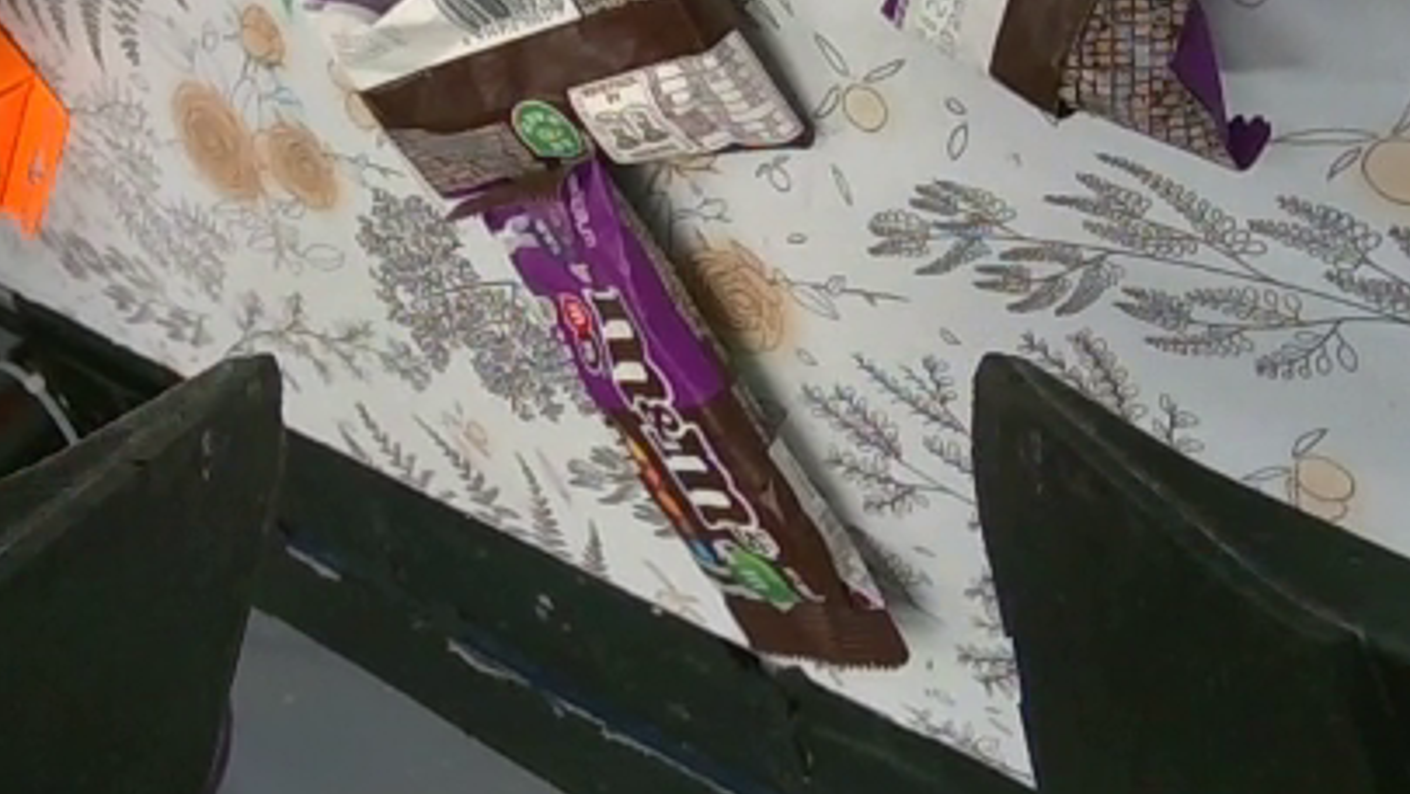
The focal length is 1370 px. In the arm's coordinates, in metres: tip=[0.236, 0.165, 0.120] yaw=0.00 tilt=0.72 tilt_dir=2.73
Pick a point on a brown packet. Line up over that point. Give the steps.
Brown packet: at (569, 36)
Going straight down, the gripper lands at: (972, 91)
Gap right in the picture: about -0.086 m
Gap up in the picture: about -0.023 m (measured in the arm's xy plane; from this camera angle, the point appears above the landing spot)
Picture right, in the arm's axes = (cos(yaw), sin(yaw)) = (cos(0.00), sin(0.00)) = (1.000, 0.000)
Picture up, in the arm's axes = (-sin(yaw), cos(yaw)) = (0.000, 1.000)
Move = gap right * picture right + gap up * picture up = -0.086 * (1.000, 0.000) + (-0.023) * (0.000, 1.000) = (-0.086, -0.023) m
Goal = tip + move = (0.236, 0.165) + (-0.086, -0.023) = (0.150, 0.142) m
Length of the move = sqrt((-0.086)^2 + (-0.023)^2) = 0.089 m
Lined up before the move (within 0.02 m)? 0.089 >= 0.02, so no
